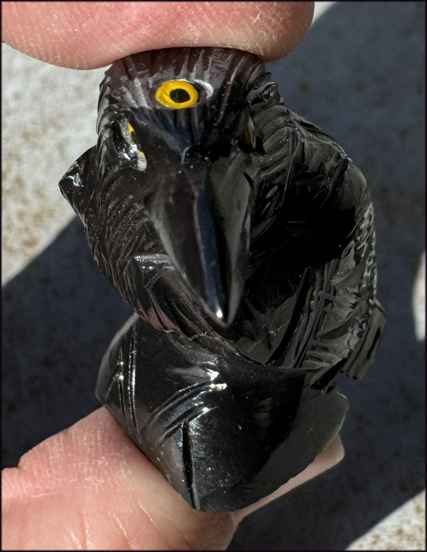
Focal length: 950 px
sensor-to-dark stone base of carving distance: 10.3 cm
sensor-to-round eye ring seen at (177,94) distance: 8.3 cm
the raven head seen at (191,158) / the curved black beak seen at (207,231) distance: 0.7 cm
depth of the raven head: 8.2 cm
distance the round eye ring seen at (177,94) to the dark stone base of carving seen at (214,415): 3.7 cm
estimated 3D distance, the surface at (83,190) to the surface at (7,3): 1.9 cm
distance camera to the curved black beak: 8.0 cm
range to the surface at (229,14): 8.9 cm
